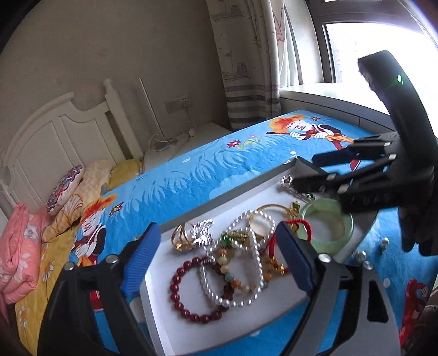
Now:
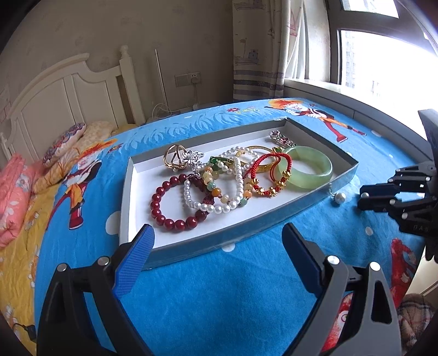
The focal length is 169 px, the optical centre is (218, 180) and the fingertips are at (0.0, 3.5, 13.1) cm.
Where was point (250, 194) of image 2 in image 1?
[271, 276]
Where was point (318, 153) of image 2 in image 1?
[337, 205]
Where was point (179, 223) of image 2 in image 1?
[204, 318]
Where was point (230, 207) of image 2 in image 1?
[252, 300]
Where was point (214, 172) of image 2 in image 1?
[229, 252]
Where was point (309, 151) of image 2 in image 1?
[327, 203]
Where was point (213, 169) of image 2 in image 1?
[227, 249]
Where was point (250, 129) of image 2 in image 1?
[259, 181]
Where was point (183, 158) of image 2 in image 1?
[192, 238]
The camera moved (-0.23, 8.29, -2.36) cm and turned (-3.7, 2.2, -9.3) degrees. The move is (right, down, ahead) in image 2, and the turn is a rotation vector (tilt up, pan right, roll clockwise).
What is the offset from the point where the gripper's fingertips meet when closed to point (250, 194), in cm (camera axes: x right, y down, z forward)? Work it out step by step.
Match in image 1: (271, 276)
Lens distortion: too large to triangulate
Depth ≈ 18.2 cm
Right of the camera ≈ 3.6 cm
Down from the camera ≈ 1.5 cm
Offset = (right, down, depth) - fingertips = (3.6, 1.5, 18.2) - (0.0, 3.5, 13.1) = (3.6, -2.0, 5.1) cm
Would closing now pinch that exact spot? no
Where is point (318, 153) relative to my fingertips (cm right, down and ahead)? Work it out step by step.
Match in image 1: (337, 205)
Lens distortion: too large to triangulate
Depth ≈ 21.1 cm
Right of the camera ≈ 14.5 cm
Down from the camera ≈ -3.8 cm
Offset = (right, down, depth) - fingertips = (14.5, -3.8, 21.1) - (0.0, 3.5, 13.1) = (14.5, -7.3, 8.0) cm
Would closing now pinch that exact spot? no
